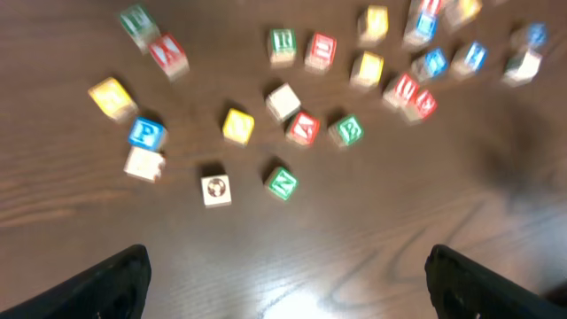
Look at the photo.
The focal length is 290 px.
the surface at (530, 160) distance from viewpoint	47.5 centimeters
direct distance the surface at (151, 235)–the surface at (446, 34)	51.3 centimeters
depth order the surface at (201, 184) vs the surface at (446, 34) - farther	the surface at (446, 34)
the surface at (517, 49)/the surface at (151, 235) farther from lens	the surface at (517, 49)
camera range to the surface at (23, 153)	31.2 centimeters
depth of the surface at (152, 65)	34.7 centimeters
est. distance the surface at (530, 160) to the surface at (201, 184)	52.6 centimeters
